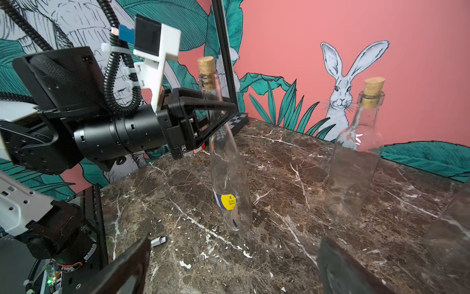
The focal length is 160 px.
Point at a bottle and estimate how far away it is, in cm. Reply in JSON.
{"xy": [359, 141], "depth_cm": 25.5}
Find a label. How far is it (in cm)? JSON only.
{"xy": [226, 200], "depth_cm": 30.9}
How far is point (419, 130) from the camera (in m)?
0.425
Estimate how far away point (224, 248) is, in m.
0.364
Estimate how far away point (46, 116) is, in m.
0.177
